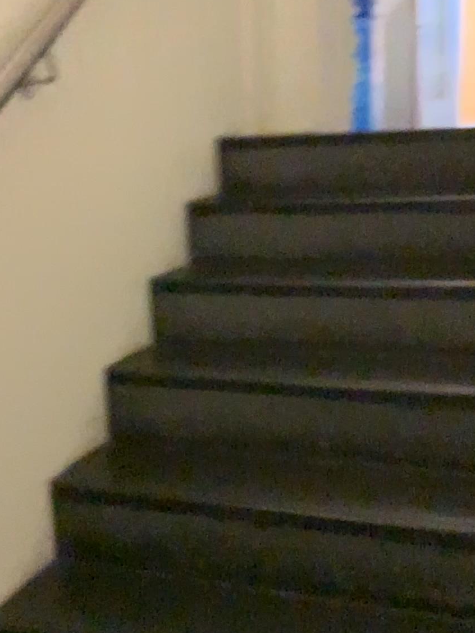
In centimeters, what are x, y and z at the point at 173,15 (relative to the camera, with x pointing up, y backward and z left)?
(84, -255, 18)

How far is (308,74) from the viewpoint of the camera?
2.89 metres

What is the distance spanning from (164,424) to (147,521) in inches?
11.0

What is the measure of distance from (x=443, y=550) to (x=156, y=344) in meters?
0.94

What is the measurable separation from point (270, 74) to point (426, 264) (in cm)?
94

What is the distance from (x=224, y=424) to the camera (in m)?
1.98

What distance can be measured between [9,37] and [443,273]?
1.15 meters

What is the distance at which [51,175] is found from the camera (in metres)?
1.89

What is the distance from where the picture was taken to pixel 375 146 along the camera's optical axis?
8.55 feet

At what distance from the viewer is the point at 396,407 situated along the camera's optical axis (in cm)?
190

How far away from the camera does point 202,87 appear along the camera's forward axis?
279 cm

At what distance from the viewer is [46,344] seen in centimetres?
188

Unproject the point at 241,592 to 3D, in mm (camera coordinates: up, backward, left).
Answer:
(-514, -1686, -6)

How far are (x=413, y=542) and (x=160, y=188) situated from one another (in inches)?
49.6

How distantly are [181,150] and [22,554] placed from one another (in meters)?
1.30

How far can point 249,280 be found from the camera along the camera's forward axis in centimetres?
236

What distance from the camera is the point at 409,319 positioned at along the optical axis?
6.93 feet

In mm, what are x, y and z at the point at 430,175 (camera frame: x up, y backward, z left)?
(380, -2517, -521)
